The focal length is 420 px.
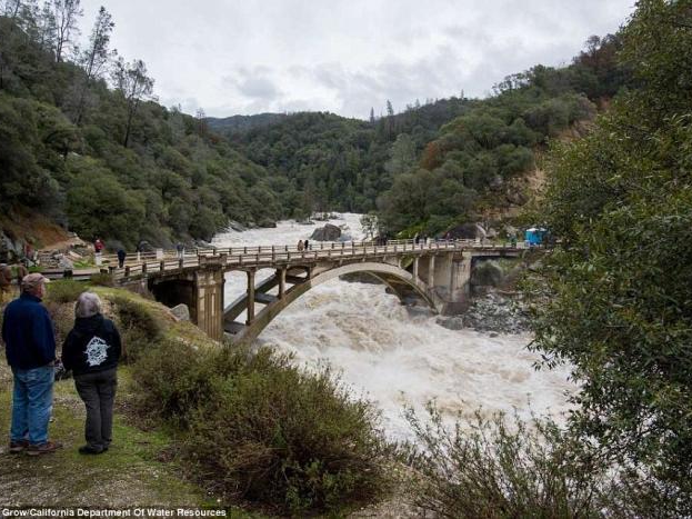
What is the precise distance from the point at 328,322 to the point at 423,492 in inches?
776

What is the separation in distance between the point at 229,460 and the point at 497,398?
15066 mm

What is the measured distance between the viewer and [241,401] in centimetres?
450

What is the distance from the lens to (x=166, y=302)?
16377 millimetres

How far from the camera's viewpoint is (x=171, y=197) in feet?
151

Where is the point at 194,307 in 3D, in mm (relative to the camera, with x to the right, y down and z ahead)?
(-5702, 1802, 15779)

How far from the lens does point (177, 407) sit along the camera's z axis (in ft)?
18.8

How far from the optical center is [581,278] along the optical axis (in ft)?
15.5

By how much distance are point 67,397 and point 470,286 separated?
101ft

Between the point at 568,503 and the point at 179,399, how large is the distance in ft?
15.1

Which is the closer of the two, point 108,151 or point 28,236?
point 28,236

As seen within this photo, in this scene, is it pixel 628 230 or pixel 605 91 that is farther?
pixel 605 91

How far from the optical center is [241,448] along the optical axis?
13.3 ft

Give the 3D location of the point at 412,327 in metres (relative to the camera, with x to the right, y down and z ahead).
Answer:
(4.28, 4.36, 27.19)

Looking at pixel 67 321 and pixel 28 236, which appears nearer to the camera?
pixel 67 321

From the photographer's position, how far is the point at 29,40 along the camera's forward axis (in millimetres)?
42976

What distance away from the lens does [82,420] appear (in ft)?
17.2

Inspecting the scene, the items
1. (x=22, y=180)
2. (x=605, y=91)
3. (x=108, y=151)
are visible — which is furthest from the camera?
(x=605, y=91)

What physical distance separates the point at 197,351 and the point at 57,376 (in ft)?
7.59

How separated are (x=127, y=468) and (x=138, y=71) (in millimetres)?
56255

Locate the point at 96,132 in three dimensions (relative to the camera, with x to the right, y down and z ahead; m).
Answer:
(-24.50, -12.41, 40.80)

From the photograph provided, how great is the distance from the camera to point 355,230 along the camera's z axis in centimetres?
6648

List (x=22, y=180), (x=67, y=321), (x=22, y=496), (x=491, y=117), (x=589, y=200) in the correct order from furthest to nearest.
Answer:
(x=491, y=117), (x=22, y=180), (x=67, y=321), (x=589, y=200), (x=22, y=496)
